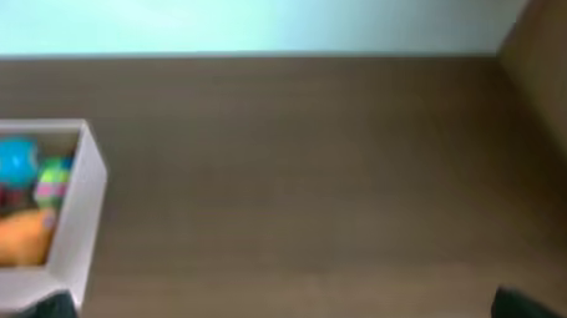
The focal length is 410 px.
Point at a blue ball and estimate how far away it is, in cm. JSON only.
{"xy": [11, 172], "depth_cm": 45.6}
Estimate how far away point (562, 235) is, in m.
0.562
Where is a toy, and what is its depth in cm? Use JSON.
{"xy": [6, 242], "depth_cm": 40.0}
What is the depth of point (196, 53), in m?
0.735
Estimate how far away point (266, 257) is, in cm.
50.7
